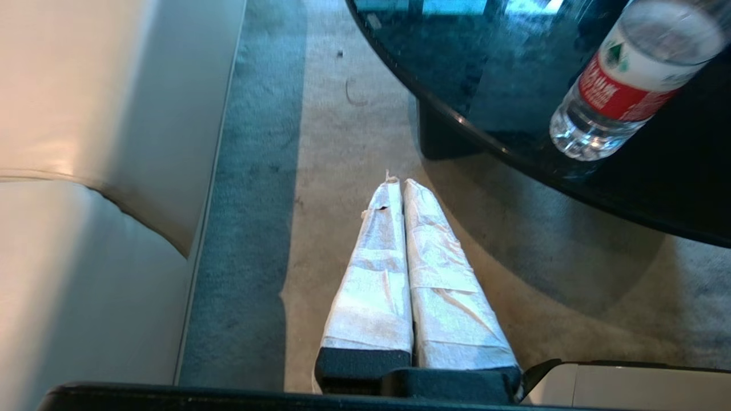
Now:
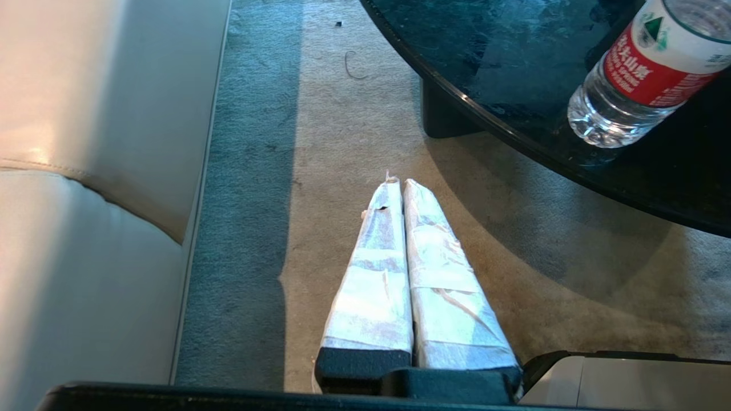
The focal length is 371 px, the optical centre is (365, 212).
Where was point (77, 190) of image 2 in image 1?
[97, 200]
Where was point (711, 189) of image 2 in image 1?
[682, 197]
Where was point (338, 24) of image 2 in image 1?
[339, 54]
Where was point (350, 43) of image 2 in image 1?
[351, 72]
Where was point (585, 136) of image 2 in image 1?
[566, 150]
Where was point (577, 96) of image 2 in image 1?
[557, 114]
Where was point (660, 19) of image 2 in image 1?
[620, 45]
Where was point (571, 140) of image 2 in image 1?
[554, 154]
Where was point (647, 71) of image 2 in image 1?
[614, 89]
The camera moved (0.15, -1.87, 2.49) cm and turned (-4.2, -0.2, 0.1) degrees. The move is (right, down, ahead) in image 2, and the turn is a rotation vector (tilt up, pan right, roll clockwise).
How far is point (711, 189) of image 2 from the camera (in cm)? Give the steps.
In image 1: (682, 197)
Lens distortion: small
With the camera's turn undone = (682, 197) rotated by (4.2, 0.2, -0.1) degrees = (686, 169)
Shift in x = 686 - 711 = -25 px
Pixels from centre = 686 - 365 = 321 px
Depth = (focal length * move right - pixels from centre * move ahead) / shift = (371 * 0.15 - 321 * 2.49) / (-25) = (55.65 - 799.29) / (-25) = -743.64 / (-25) = 29.7 cm
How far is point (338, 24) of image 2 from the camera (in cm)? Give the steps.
In image 1: (339, 54)
Lens distortion: small
With the camera's turn undone = (339, 54) rotated by (4.2, 0.2, -0.1) degrees = (339, 21)
Shift in y = 21 - 24 = -3 px, too small to triangulate
Depth ~ 97.6 cm
